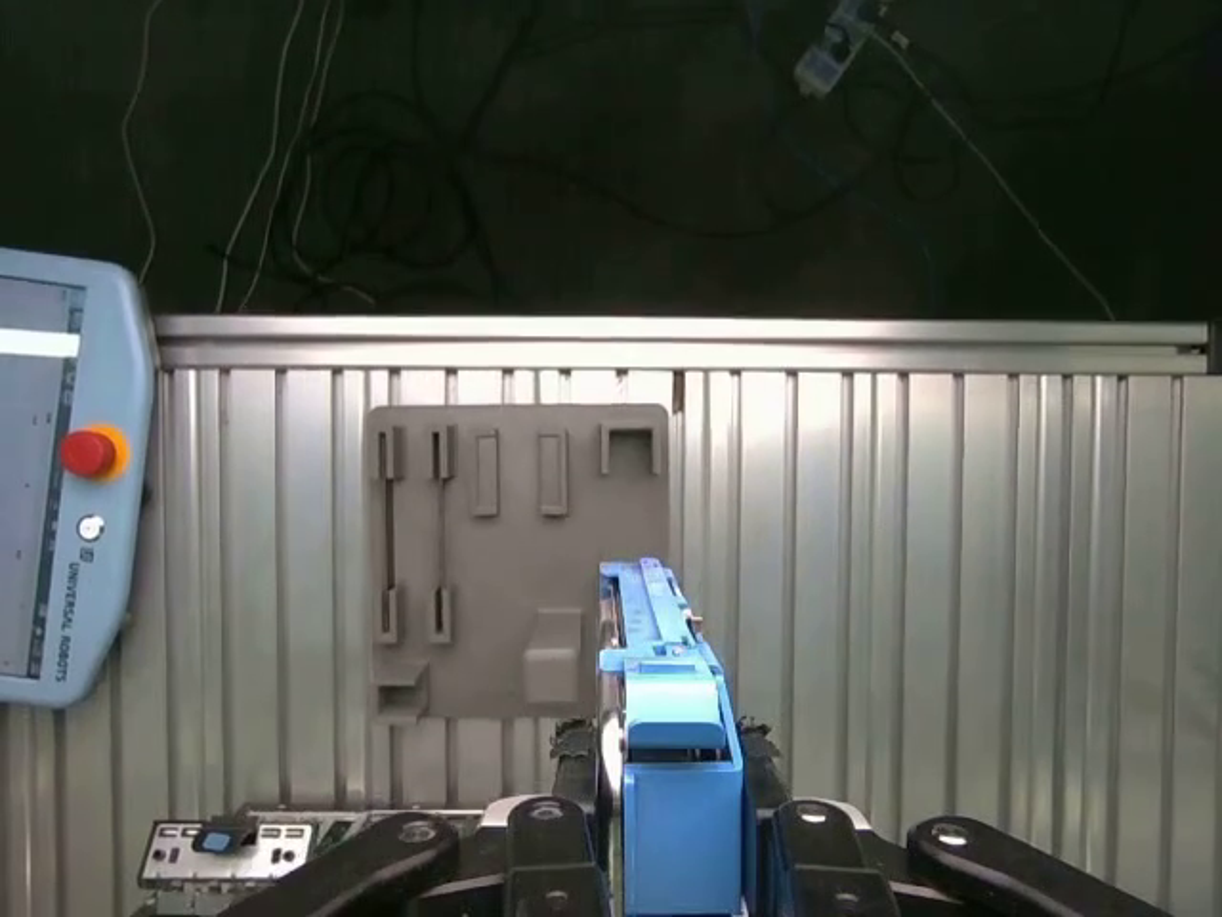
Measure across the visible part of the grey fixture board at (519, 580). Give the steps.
True size ≈ 21.5 cm
Edge pixels: (515, 406), (523, 716)
Size in pixels = √((523 − 515)² + (716 − 406)²) = 310 px
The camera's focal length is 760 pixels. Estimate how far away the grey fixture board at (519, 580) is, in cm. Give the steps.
Depth = focal length × true size / size in pixels = 760 × 21.5 / 310 = 52.7 cm
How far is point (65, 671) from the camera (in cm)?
49.0
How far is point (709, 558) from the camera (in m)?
0.531
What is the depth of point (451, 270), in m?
1.342
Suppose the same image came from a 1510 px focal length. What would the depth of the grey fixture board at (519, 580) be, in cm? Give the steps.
Depth = focal length × true size / size in pixels = 1510 × 21.5 / 310 = 104.7 cm
